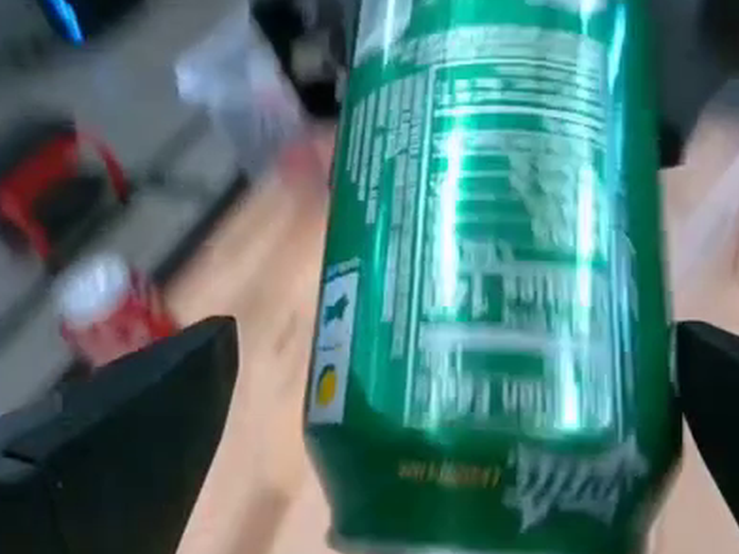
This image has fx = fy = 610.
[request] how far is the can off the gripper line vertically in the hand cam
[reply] up: 0.025 metres
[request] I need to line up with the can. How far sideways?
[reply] right: 0.004 metres
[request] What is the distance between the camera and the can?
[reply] 0.090 metres
